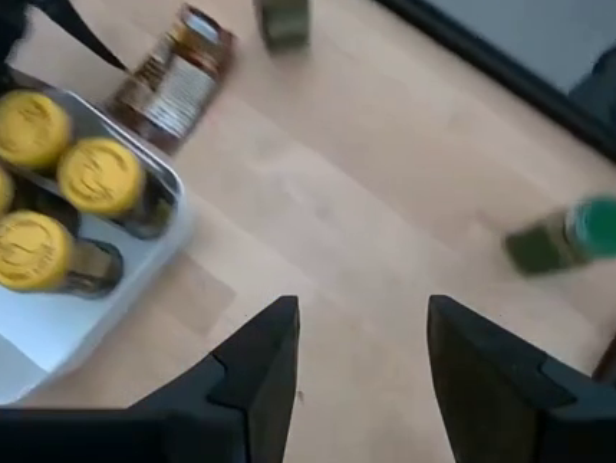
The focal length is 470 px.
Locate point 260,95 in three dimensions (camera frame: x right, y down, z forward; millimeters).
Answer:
(-43, -125, 430)

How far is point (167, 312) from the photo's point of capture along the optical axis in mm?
392

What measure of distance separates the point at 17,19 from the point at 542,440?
0.365 meters

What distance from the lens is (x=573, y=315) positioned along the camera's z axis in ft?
1.289

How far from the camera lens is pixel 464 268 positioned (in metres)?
0.401

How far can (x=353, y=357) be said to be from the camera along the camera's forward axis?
1.267 feet

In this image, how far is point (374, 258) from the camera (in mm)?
402

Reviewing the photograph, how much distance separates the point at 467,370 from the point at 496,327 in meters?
0.010

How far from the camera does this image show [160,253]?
1.252 feet

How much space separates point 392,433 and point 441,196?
205 mm

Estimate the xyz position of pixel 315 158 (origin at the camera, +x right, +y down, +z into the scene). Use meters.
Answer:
(0.007, -0.065, 0.419)

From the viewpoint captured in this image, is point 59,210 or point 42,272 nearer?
point 42,272

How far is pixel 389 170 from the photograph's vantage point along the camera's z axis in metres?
0.418

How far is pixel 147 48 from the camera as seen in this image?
437 millimetres

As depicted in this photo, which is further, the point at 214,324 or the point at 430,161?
the point at 430,161

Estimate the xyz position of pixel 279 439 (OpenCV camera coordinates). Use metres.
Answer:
(-0.005, 0.036, 0.081)

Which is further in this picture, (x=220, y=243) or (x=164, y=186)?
(x=220, y=243)

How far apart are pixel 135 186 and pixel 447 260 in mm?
259

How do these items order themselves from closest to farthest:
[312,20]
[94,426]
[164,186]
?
[94,426] → [164,186] → [312,20]

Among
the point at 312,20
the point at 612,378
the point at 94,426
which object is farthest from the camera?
the point at 312,20

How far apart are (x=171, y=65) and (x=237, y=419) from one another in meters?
0.428

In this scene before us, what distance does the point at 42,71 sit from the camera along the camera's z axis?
431 mm

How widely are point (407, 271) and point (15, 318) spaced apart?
0.329 metres
